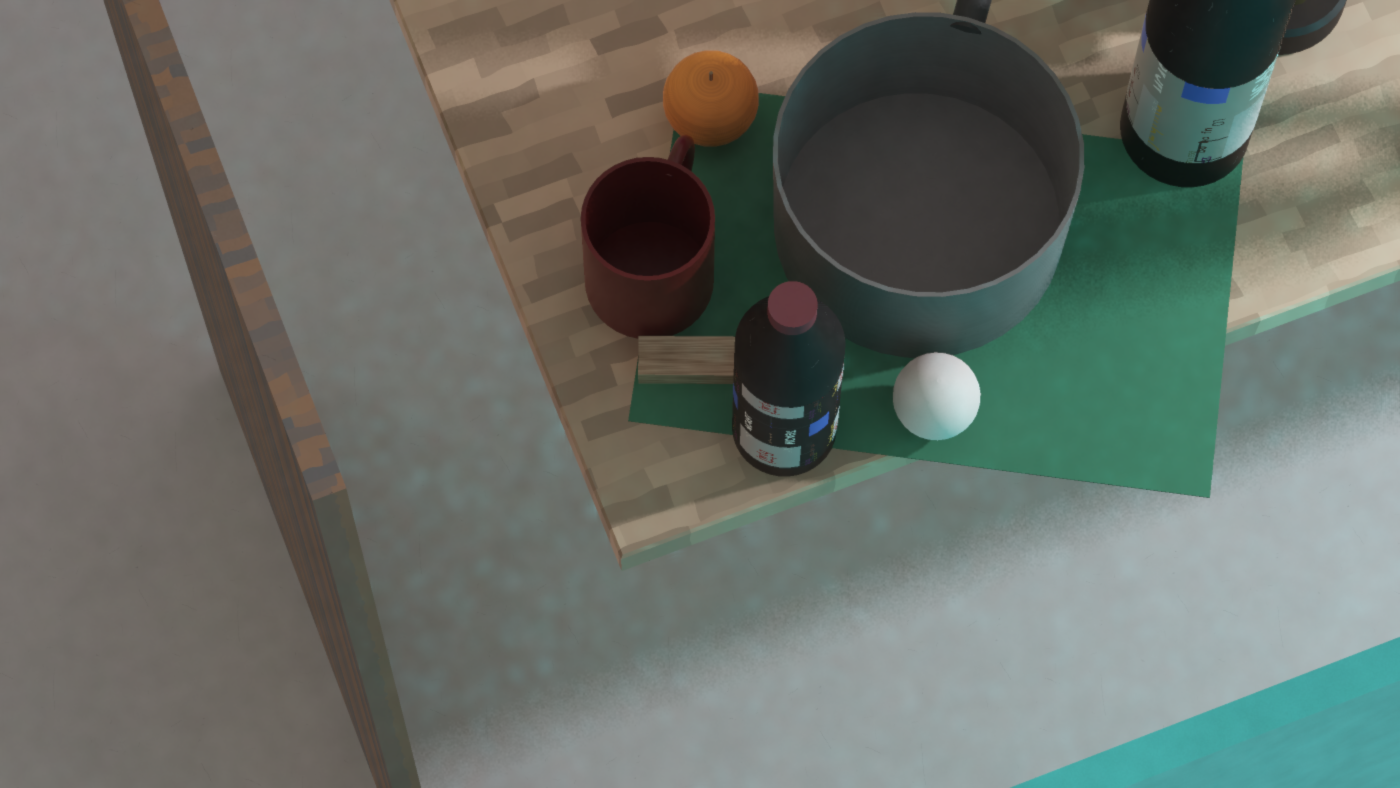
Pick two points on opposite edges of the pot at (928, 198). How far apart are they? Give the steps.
Actual size ≈ 22.1 cm
Edge pixels: (928, 13), (928, 352)
Size in pixels = 352 − 13 = 339 px
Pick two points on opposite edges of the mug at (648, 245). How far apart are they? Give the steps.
Actual size ≈ 12.1 cm
Edge pixels: (643, 157), (655, 335)
Size in pixels = √((655 − 643)² + (335 − 157)²) = 178 px
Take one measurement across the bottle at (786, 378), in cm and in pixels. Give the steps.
Actual size ≈ 6.6 cm
Edge pixels: (734, 377), (841, 380)
Size in pixels = √((841 − 734)² + (380 − 377)²) = 107 px
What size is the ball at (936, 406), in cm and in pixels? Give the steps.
Actual size ≈ 5.5 cm
Edge pixels: (936, 353), (936, 439)
Size in pixels = 439 − 353 = 86 px
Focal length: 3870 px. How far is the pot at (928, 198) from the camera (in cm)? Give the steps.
Depth = focal length × actual size ÷ size in pixels = 3870 × 22.1 ÷ 339 = 252.3 cm
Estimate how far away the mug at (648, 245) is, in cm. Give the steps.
Depth = focal length × actual size ÷ size in pixels = 3870 × 12.1 ÷ 178 = 263.1 cm
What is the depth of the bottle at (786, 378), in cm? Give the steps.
Depth = focal length × actual size ÷ size in pixels = 3870 × 6.6 ÷ 107 = 238.7 cm
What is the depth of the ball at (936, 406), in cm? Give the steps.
Depth = focal length × actual size ÷ size in pixels = 3870 × 5.5 ÷ 86 = 247.5 cm
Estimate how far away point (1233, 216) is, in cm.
259.0
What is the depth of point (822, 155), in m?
2.600
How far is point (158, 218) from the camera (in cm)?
344.9
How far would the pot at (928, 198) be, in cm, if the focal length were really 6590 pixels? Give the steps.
Depth = focal length × actual size ÷ size in pixels = 6590 × 22.1 ÷ 339 = 429.6 cm
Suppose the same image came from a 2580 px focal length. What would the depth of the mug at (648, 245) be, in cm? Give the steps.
Depth = focal length × actual size ÷ size in pixels = 2580 × 12.1 ÷ 178 = 175.4 cm
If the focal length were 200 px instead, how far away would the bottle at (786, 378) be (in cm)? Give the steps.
Depth = focal length × actual size ÷ size in pixels = 200 × 6.6 ÷ 107 = 12.3 cm
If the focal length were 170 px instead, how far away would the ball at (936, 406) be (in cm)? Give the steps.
Depth = focal length × actual size ÷ size in pixels = 170 × 5.5 ÷ 86 = 10.9 cm
